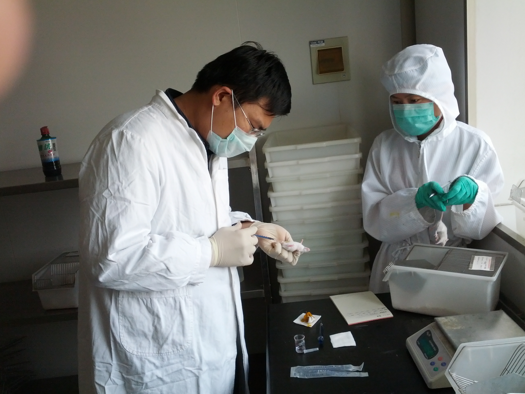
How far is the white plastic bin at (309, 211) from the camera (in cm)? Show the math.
Opposite edges: (272, 213), (362, 206)
Actual size ≈ 37.4 cm
Apparent size = √((362 - 272)² + (213 - 206)²) = 90 px
Focal length ≈ 430 px
Depth = focal length × actual size / apparent size = 430 × 37.4 / 90 = 178.7 cm
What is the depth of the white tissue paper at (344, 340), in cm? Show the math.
Opposite edges: (331, 342), (353, 338)
Actual size ≈ 6.2 cm
Apparent size = √((353 - 331)² + (342 - 338)²) = 22 px
Depth = focal length × actual size / apparent size = 430 × 6.2 / 22 = 121.2 cm
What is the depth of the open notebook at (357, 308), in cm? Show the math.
Opposite edges: (330, 296), (392, 316)
Actual size ≈ 19.9 cm
Apparent size = √((392 - 330)² + (316 - 296)²) = 65 px
Depth = focal length × actual size / apparent size = 430 × 19.9 / 65 = 131.6 cm
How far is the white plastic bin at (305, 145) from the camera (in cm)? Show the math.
Opposite edges: (262, 148), (360, 137)
Actual size ≈ 39.9 cm
Apparent size = √((360 - 262)² + (148 - 137)²) = 99 px
Depth = focal length × actual size / apparent size = 430 × 39.9 / 99 = 173.3 cm
